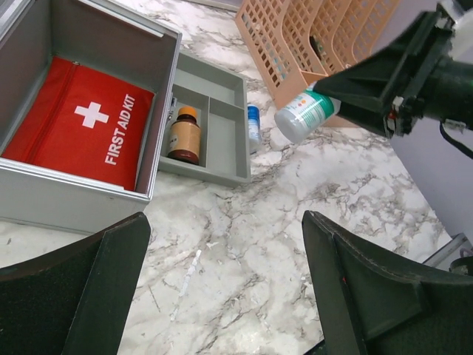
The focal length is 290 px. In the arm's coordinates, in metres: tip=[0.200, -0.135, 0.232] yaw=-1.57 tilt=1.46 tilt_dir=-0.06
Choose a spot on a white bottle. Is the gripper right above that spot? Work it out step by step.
White bottle: pixel (311, 109)
Spot straight below the gripper: (139, 296)
Gap right in the image ~ 0.118 m
Gap up in the image ~ 0.172 m
Image right, in the arm's axes = (cos(yaw), sin(yaw)) = (cos(-1.57), sin(-1.57)) = (0.001, -1.000)
Image up, in the arm's axes = (-sin(yaw), cos(yaw)) = (1.000, 0.001)
Move = gap right * image right + gap up * image up = 0.118 * (0.001, -1.000) + 0.172 * (1.000, 0.001) = (0.172, -0.118) m
Target = tip + move = (0.200, -0.135) + (0.172, -0.118) = (0.372, -0.253) m
Length of the move = sqrt(0.172**2 + (-0.118)**2) = 0.209 m
Lined up (within 0.02 m)? 0.209 >= 0.02, so no
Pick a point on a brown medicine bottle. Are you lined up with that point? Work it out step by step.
Brown medicine bottle: pixel (185, 140)
Spot straight below the gripper: (139, 296)
Gap right in the image ~ 0.017 m
Gap up in the image ~ 0.193 m
Image right, in the arm's axes = (cos(yaw), sin(yaw)) = (cos(-1.57), sin(-1.57)) = (0.001, -1.000)
Image up, in the arm's axes = (-sin(yaw), cos(yaw)) = (1.000, 0.001)
Move = gap right * image right + gap up * image up = 0.017 * (0.001, -1.000) + 0.193 * (1.000, 0.001) = (0.193, -0.017) m
Target = tip + move = (0.200, -0.135) + (0.193, -0.017) = (0.393, -0.152) m
Length of the move = sqrt(0.193**2 + (-0.017)**2) = 0.194 m
Lined up (within 0.02 m)? 0.194 >= 0.02, so no
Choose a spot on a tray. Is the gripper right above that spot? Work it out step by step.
Tray: pixel (204, 86)
Spot straight below the gripper: (139, 296)
Gap right in the image ~ 0.050 m
Gap up in the image ~ 0.366 m
Image right, in the arm's axes = (cos(yaw), sin(yaw)) = (cos(-1.57), sin(-1.57)) = (0.001, -1.000)
Image up, in the arm's axes = (-sin(yaw), cos(yaw)) = (1.000, 0.001)
Move = gap right * image right + gap up * image up = 0.050 * (0.001, -1.000) + 0.366 * (1.000, 0.001) = (0.366, -0.050) m
Target = tip + move = (0.200, -0.135) + (0.366, -0.050) = (0.566, -0.185) m
Length of the move = sqrt(0.366**2 + (-0.050)**2) = 0.369 m
Lined up (within 0.02 m)? 0.369 >= 0.02, so no
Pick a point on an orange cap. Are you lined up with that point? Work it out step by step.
Orange cap: pixel (188, 110)
Spot straight below the gripper: (139, 296)
Gap right in the image ~ 0.018 m
Gap up in the image ~ 0.257 m
Image right, in the arm's axes = (cos(yaw), sin(yaw)) = (cos(-1.57), sin(-1.57)) = (0.001, -1.000)
Image up, in the arm's axes = (-sin(yaw), cos(yaw)) = (1.000, 0.001)
Move = gap right * image right + gap up * image up = 0.018 * (0.001, -1.000) + 0.257 * (1.000, 0.001) = (0.257, -0.018) m
Target = tip + move = (0.200, -0.135) + (0.257, -0.018) = (0.457, -0.153) m
Length of the move = sqrt(0.257**2 + (-0.018)**2) = 0.258 m
Lined up (within 0.02 m)? 0.258 >= 0.02, so no
